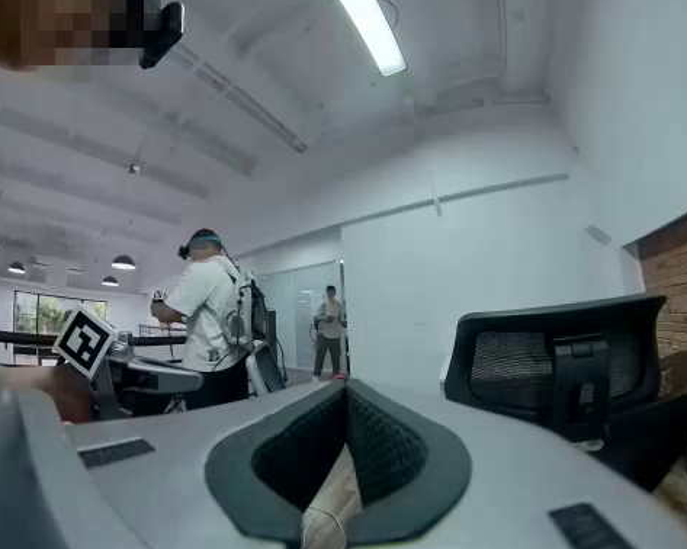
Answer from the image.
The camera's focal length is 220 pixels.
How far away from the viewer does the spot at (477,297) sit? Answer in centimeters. 165.6 cm
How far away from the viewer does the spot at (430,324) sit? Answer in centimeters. 181.9 cm
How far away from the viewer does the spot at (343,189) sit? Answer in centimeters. 243.6 cm
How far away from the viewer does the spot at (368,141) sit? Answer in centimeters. 235.7 cm
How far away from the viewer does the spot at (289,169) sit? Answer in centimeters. 295.5 cm
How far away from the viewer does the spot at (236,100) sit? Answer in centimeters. 191.3 cm
